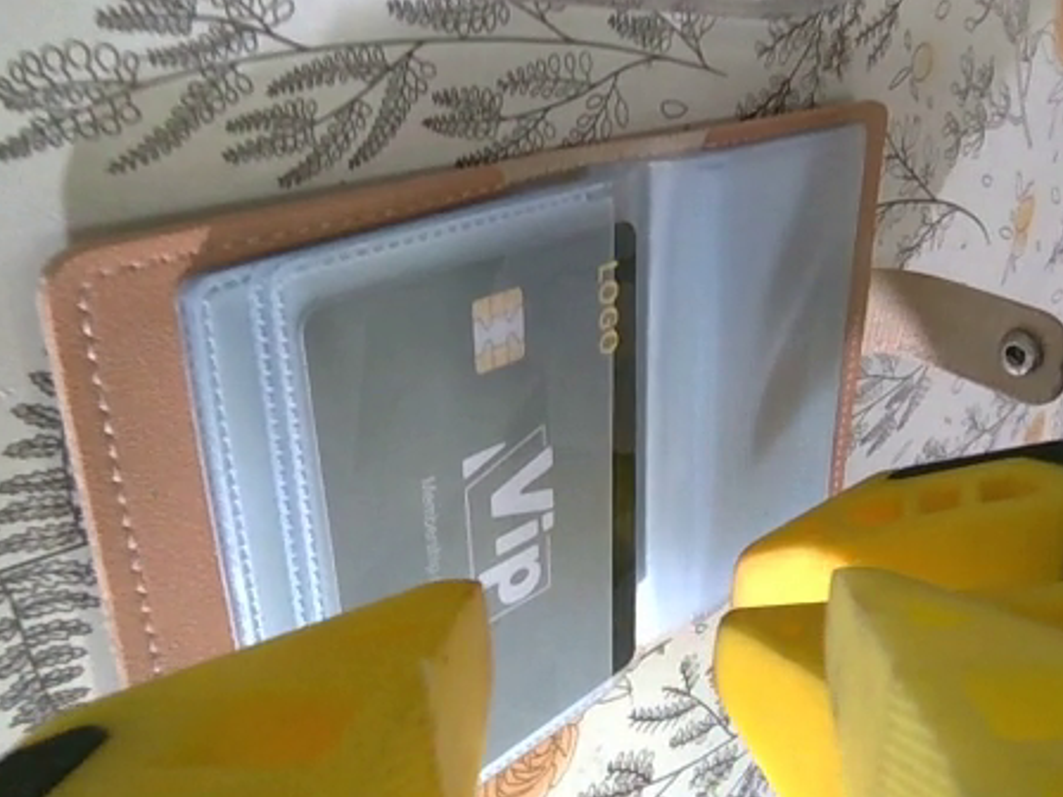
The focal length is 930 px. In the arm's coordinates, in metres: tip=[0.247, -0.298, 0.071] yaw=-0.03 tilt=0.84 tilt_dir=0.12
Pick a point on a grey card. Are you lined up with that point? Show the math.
Grey card: at (468, 447)
Spot straight below the gripper: (407, 469)
Offset right in the picture ≈ 0.009 m
Offset up in the picture ≈ -0.001 m
Picture right, in the arm's axes = (cos(yaw), sin(yaw)) = (cos(-0.03), sin(-0.03)) = (1.000, -0.030)
Picture up, in the arm's axes = (-sin(yaw), cos(yaw)) = (0.030, 1.000)
Move = offset right * picture right + offset up * picture up = 0.009 * (1.000, -0.030) + (-0.001) * (0.030, 1.000) = (0.009, -0.001) m
New position = tip + move = (0.247, -0.298) + (0.009, -0.001) = (0.256, -0.299) m
Distance to move = sqrt(0.009^2 + (-0.001)^2) = 0.009 m
Lined up (within 0.02 m)? 0.009 < 0.02, so yes
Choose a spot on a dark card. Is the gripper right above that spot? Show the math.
Dark card: at (625, 423)
Spot straight below the gripper: (407, 469)
Offset right in the picture ≈ 0.040 m
Offset up in the picture ≈ -0.010 m, after correcting for the viewing angle (in raw pixels, the point is above the landing spot)
Picture right, in the arm's axes = (cos(yaw), sin(yaw)) = (cos(-0.03), sin(-0.03)) = (1.000, -0.030)
Picture up, in the arm's axes = (-sin(yaw), cos(yaw)) = (0.030, 1.000)
Move = offset right * picture right + offset up * picture up = 0.040 * (1.000, -0.030) + (-0.010) * (0.030, 1.000) = (0.040, -0.011) m
New position = tip + move = (0.247, -0.298) + (0.040, -0.011) = (0.287, -0.309) m
Distance to move = sqrt(0.040^2 + (-0.011)^2) = 0.041 m
Lined up (within 0.02 m)? 0.041 >= 0.02, so no
